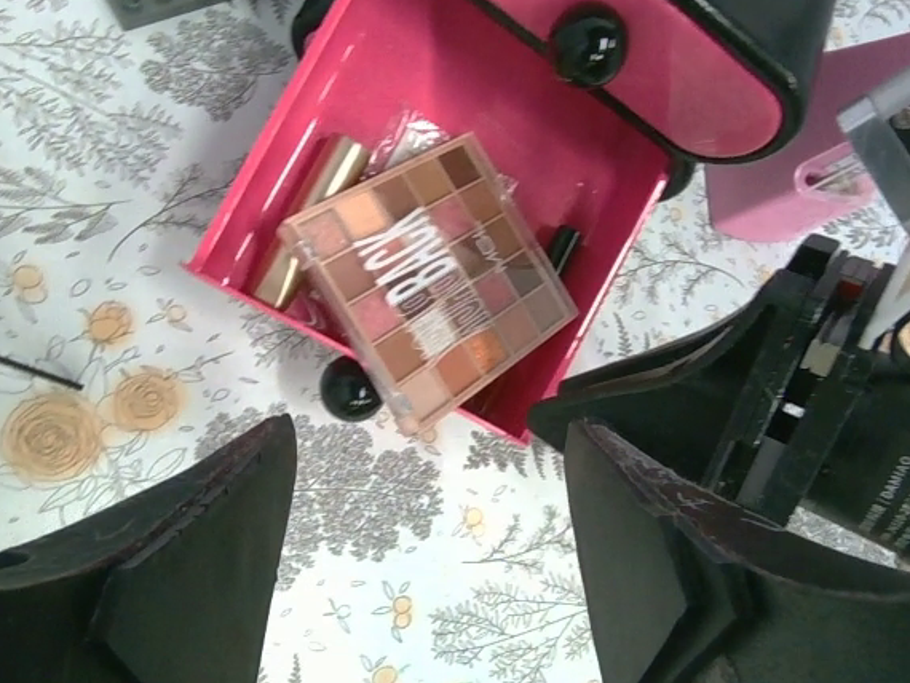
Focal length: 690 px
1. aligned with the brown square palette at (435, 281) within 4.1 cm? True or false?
False
